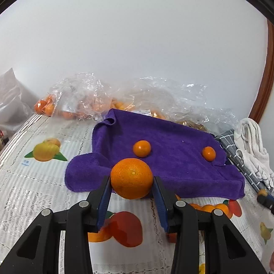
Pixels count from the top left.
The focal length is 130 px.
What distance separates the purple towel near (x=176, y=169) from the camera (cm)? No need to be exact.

around 25 centimeters

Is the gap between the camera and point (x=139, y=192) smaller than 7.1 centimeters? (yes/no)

no

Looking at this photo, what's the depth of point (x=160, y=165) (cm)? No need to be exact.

around 24 centimeters

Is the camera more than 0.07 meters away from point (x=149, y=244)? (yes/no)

yes

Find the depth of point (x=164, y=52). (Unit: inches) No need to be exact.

around 14 inches

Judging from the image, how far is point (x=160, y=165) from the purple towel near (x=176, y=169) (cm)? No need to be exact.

around 4 centimeters

